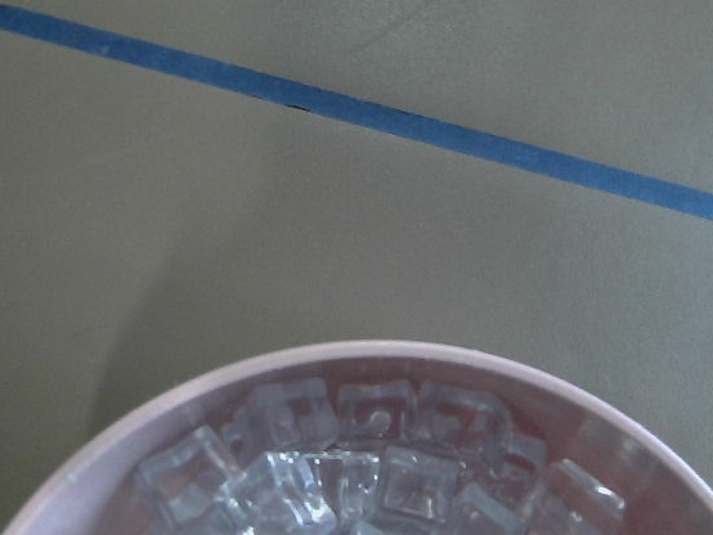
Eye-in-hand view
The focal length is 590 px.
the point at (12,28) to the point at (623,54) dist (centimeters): 24
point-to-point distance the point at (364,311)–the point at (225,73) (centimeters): 11
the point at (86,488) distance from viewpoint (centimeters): 14
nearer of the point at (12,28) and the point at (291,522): point at (291,522)
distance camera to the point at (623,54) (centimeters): 24
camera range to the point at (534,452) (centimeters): 18
